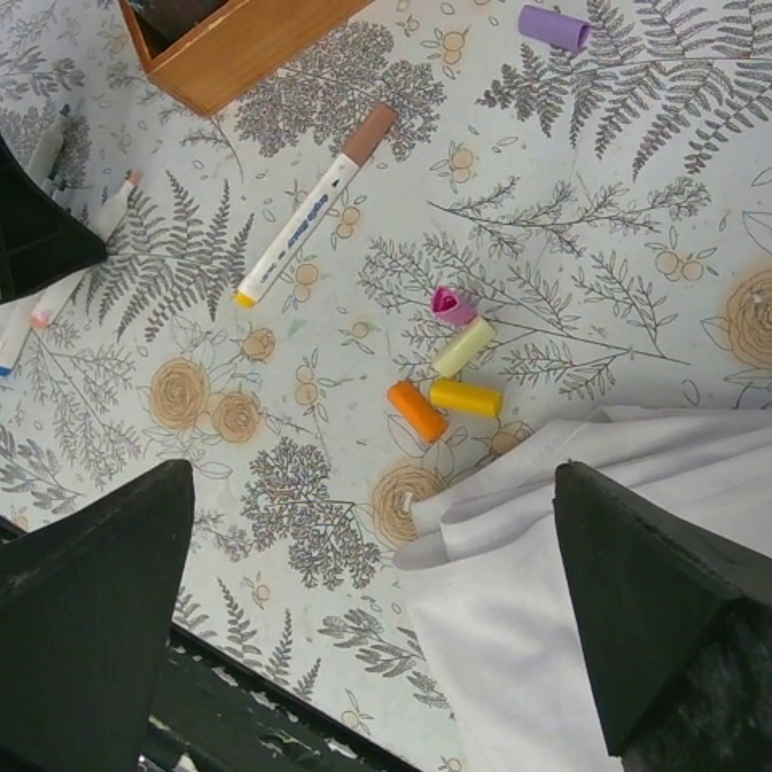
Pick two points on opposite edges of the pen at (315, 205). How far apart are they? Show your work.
Actual size ≈ 12.1 cm
Opposite edges: (242, 305), (389, 107)
Size in pixels = √((389 - 242)² + (305 - 107)²) = 247 px
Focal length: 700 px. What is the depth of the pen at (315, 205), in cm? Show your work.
Depth = focal length · actual size / size in pixels = 700 · 12.1 / 247 = 34.3 cm
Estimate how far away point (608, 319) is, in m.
0.295
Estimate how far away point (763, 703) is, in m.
0.069
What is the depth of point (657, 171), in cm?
29.2
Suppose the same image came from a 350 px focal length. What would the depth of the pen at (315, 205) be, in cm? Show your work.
Depth = focal length · actual size / size in pixels = 350 · 12.1 / 247 = 17.1 cm
